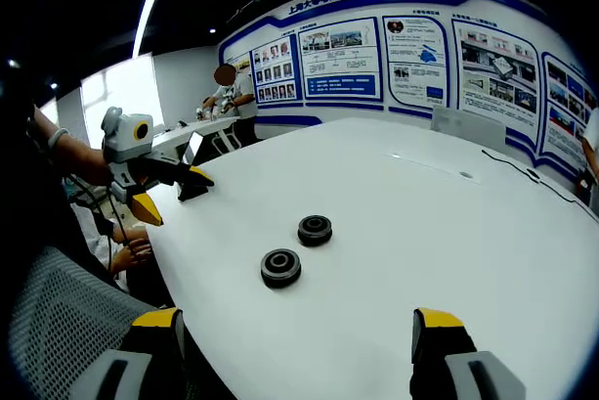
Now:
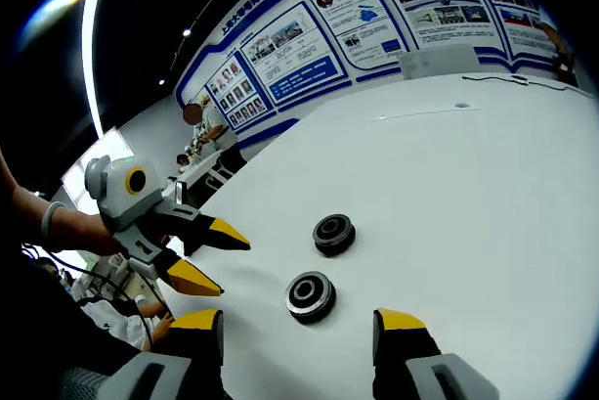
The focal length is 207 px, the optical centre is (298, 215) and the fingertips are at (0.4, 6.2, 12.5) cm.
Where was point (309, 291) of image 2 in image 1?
[282, 263]
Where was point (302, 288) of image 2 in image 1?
[278, 259]
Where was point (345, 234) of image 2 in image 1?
[324, 233]
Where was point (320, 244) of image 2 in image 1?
[301, 233]
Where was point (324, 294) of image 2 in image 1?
[293, 269]
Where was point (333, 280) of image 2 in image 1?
[302, 262]
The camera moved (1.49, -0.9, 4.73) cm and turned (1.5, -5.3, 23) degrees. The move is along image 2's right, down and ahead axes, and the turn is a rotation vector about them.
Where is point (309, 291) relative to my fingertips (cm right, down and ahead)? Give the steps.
Same point in image 1: (282, 263)
Lens distortion: too large to triangulate
Depth ≈ 16.0 cm
Right of the camera ≈ 0.9 cm
Down from the camera ≈ 6.2 cm
Offset = (right, down, depth) − fingertips = (0.9, 6.2, 16.0) − (0.4, 6.2, 12.5) = (0.5, 0.0, 3.5) cm
Between the fingers? no
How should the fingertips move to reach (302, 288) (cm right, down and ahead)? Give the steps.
Same point in image 1: (278, 259)
Lens distortion: too large to triangulate
Depth ≈ 16.5 cm
Right of the camera ≈ 0.4 cm
Down from the camera ≈ 6.2 cm
Offset = (right, down, depth) − fingertips = (0.4, 6.2, 16.5) − (0.4, 6.2, 12.5) = (0.0, 0.0, 4.0) cm
Between the fingers? no
